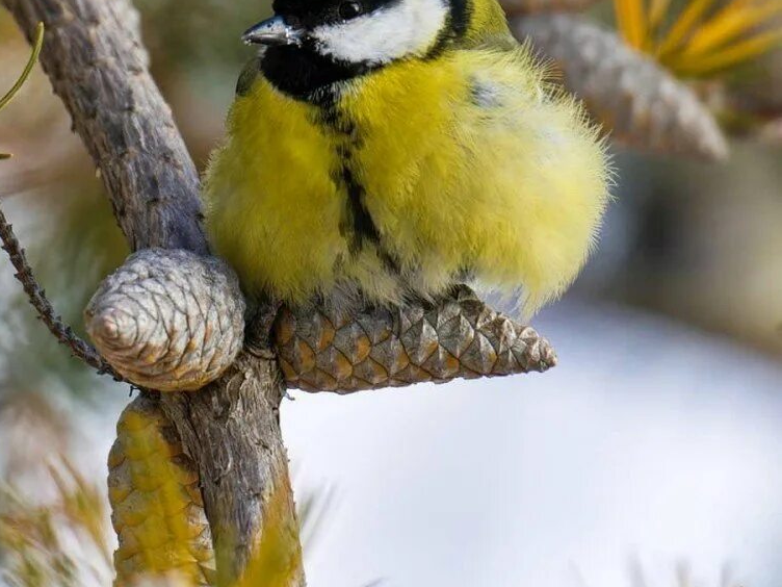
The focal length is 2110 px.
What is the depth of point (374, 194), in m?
0.435
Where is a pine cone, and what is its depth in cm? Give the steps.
Location: (405, 346)
Edges: (276, 348), (546, 341)
Span in the image = √((546 − 276)² + (348 − 341)²) = 270 px
True span ≈ 5.0 cm
Depth = focal length × true span ÷ span in the image = 2110 × 5.0 ÷ 270 = 39.1 cm
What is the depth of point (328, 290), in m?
0.430
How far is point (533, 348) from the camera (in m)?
0.388
